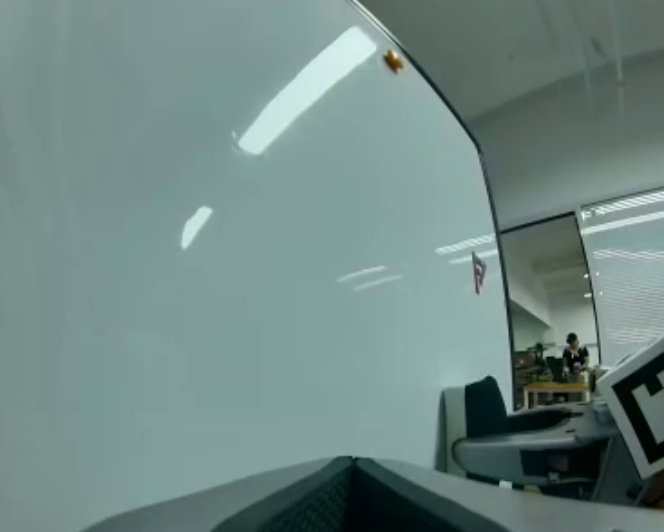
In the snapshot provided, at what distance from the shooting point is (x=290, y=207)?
0.482ft

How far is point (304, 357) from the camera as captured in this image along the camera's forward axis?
0.126 metres

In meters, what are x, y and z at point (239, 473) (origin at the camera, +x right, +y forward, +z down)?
(-0.040, 0.088, 0.082)

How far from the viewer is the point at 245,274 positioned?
11.9cm

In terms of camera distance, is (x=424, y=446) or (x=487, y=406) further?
(x=487, y=406)

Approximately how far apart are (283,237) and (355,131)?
0.125m

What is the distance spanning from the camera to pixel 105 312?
7.9 centimetres

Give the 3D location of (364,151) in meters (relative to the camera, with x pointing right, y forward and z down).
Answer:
(0.024, 0.211, -0.090)

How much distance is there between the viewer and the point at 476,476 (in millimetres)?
157

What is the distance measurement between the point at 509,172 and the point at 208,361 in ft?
9.180

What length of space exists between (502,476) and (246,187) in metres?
0.245

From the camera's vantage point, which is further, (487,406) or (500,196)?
(500,196)

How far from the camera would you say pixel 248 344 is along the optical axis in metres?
0.110

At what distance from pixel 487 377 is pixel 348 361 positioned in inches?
5.85

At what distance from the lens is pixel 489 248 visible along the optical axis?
1.314 ft

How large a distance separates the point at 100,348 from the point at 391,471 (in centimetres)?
11.0

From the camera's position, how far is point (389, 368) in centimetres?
16.5

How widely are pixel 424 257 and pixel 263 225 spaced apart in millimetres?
153

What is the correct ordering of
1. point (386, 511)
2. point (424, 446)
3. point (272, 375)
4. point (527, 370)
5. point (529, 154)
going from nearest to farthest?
point (386, 511) < point (272, 375) < point (424, 446) < point (529, 154) < point (527, 370)

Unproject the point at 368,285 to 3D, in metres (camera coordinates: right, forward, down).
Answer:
(0.023, 0.172, 0.012)

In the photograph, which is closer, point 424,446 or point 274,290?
point 274,290

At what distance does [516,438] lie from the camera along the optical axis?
0.462 ft

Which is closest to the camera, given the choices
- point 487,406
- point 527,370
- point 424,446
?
point 424,446
